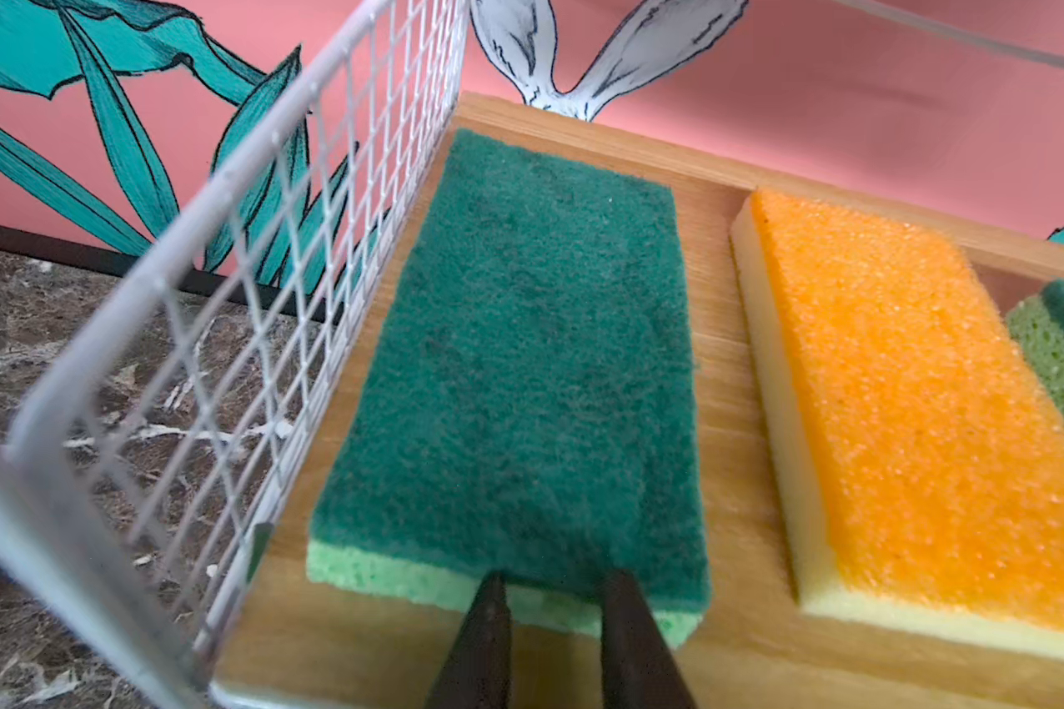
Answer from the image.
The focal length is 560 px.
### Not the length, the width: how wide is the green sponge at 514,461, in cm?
6.6 centimeters.

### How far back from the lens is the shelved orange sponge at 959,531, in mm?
115 millimeters.

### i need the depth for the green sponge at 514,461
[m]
0.102 meters.

